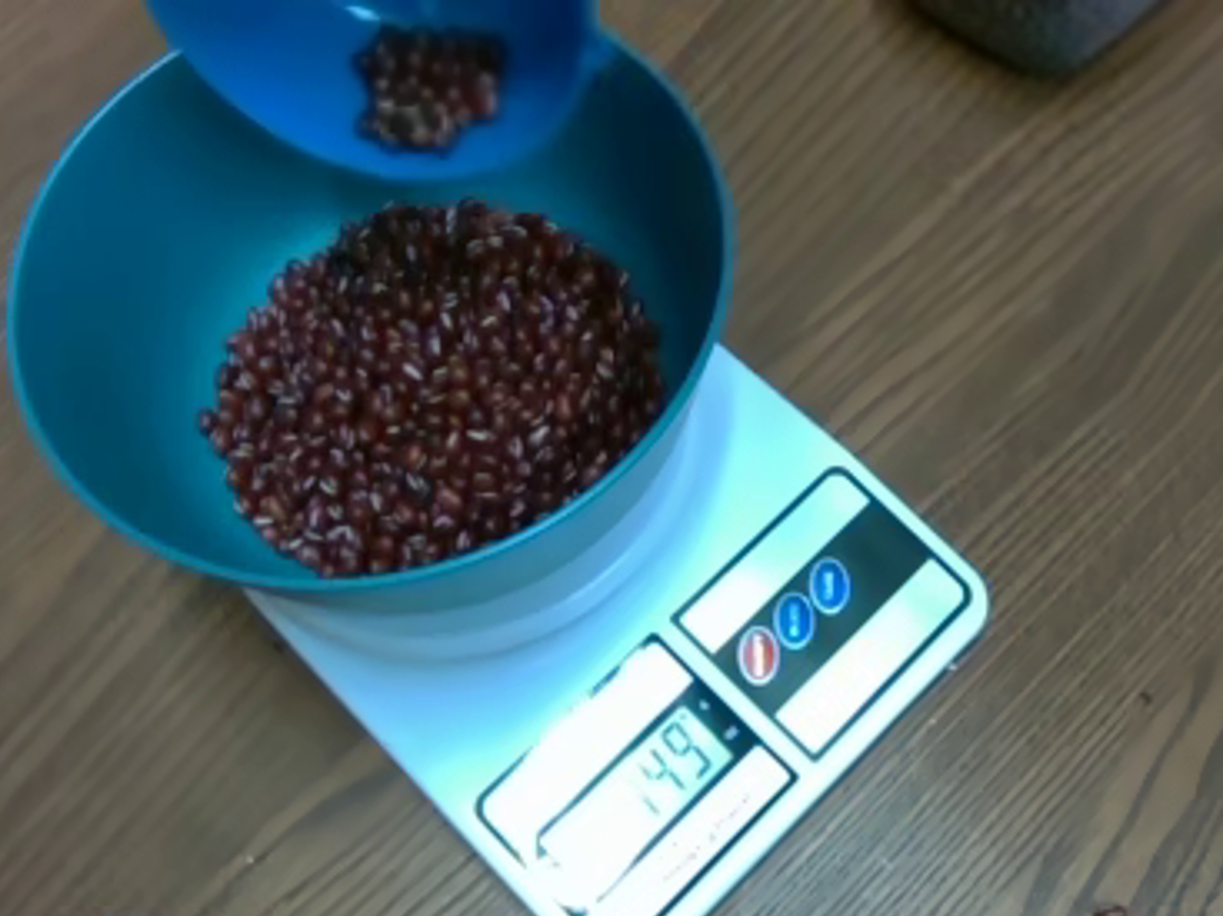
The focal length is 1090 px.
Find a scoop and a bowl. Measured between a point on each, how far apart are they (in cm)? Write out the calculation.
Scoop: at (394, 78), depth: about 28.2 cm
Bowl: at (104, 398), depth: about 26.5 cm
Offset across the image: about 11.0 cm
Depth offset = 28.2 - 26.5 = 1.7 cm
Total distance = sqrt(offset across the image^2 + depth offset^2) = sqrt(11.0^2 + 1.7^2) = 11.1 cm
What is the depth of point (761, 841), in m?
0.286
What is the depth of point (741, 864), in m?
0.284
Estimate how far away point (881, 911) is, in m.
0.291
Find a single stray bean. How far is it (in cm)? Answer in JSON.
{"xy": [1104, 914], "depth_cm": 29.0}
